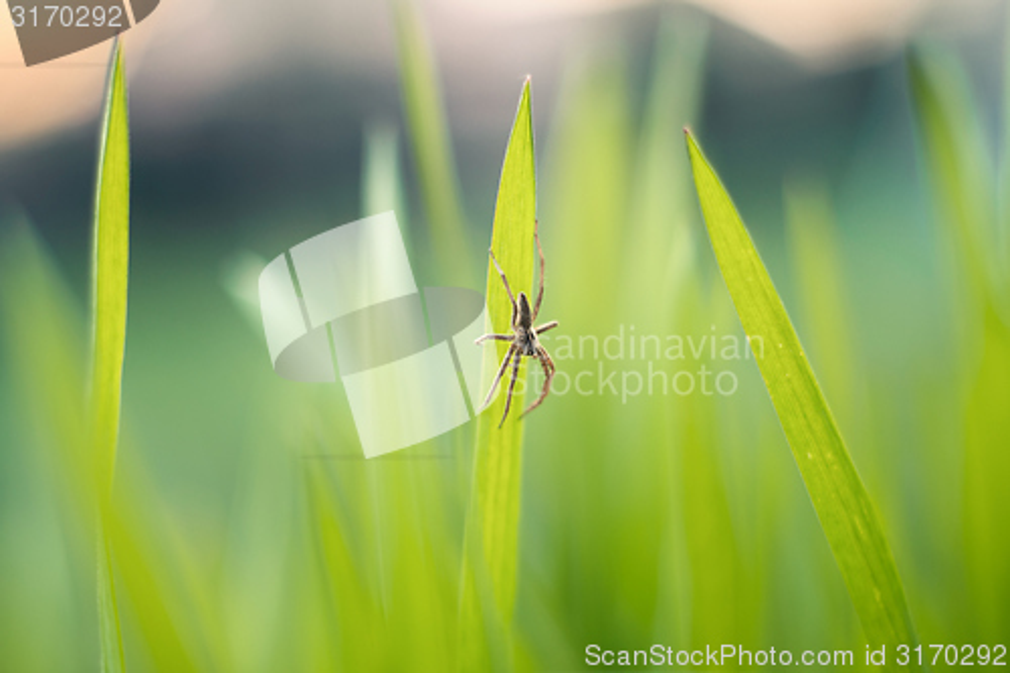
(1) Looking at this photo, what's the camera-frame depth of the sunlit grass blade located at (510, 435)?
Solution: Close to 0.100 m.
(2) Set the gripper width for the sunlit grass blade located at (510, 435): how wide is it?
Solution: Close to 0.005 m.
